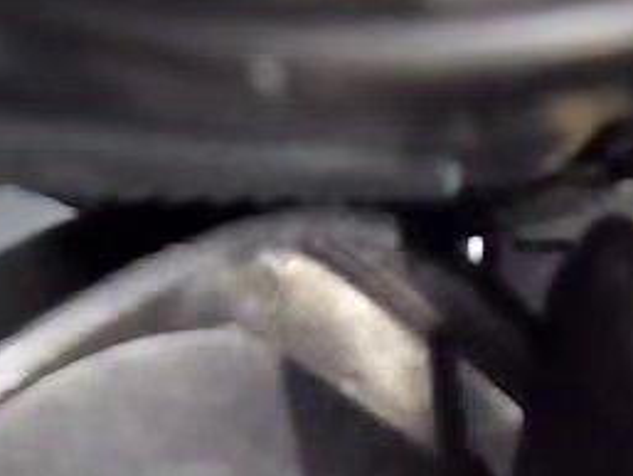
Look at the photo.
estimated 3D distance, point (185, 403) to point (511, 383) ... 4.1 centimeters.
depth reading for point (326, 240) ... 7.9 centimeters.
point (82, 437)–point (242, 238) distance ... 3.6 centimeters.
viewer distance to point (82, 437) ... 9.2 centimeters.
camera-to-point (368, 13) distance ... 5.1 centimeters.
